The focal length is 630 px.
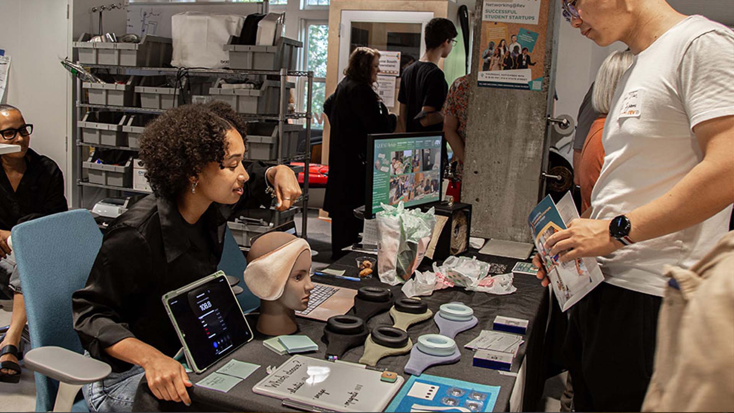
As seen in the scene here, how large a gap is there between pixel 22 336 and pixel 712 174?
9.75ft

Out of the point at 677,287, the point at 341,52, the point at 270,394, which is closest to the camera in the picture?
the point at 677,287

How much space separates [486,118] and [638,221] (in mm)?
1695

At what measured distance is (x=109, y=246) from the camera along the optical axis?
1.54 m

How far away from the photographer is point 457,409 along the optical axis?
1277 millimetres

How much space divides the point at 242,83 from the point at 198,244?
3.23 metres

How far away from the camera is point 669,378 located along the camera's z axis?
77 centimetres

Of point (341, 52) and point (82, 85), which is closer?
point (82, 85)

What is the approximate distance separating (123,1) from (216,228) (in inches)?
168

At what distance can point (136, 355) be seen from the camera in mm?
1386

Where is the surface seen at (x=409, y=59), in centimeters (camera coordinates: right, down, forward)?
(42, -148, 632)

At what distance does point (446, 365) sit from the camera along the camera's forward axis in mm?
1531

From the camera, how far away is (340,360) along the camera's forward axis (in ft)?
4.96

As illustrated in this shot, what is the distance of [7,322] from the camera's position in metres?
3.51

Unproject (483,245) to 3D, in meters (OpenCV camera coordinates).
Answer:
(0.54, 0.18, 2.94)

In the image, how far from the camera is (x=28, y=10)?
493cm

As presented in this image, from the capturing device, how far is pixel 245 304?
7.41 ft

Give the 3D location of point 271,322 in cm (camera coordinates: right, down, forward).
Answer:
(-25, 30, 165)

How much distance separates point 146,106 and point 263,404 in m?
4.10

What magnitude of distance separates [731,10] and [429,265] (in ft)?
8.78

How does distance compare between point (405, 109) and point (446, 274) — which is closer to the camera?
point (446, 274)

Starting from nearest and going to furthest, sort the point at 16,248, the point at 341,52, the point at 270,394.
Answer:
the point at 270,394 < the point at 16,248 < the point at 341,52

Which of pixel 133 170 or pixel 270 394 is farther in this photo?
pixel 133 170
